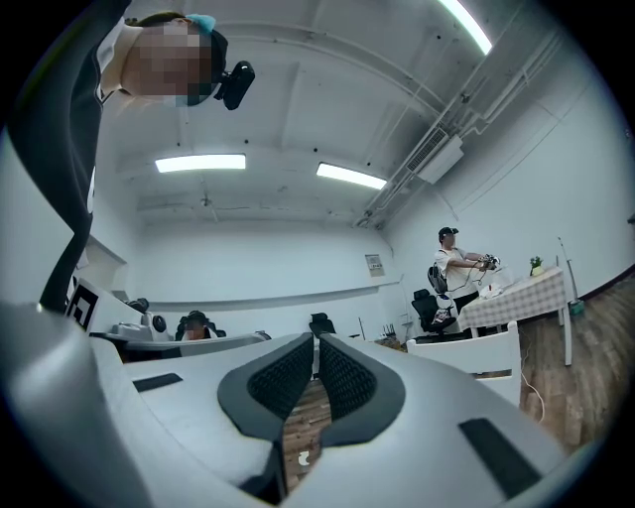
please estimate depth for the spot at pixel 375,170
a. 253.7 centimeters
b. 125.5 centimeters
a
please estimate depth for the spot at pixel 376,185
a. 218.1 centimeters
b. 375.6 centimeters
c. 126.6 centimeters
a
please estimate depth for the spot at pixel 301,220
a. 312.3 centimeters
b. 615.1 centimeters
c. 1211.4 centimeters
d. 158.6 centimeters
a
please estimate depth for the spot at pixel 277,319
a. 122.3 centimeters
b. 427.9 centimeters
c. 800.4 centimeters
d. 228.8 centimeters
d
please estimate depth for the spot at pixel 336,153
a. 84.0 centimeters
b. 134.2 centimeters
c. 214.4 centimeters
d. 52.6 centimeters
c
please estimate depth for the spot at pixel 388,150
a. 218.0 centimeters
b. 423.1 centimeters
a
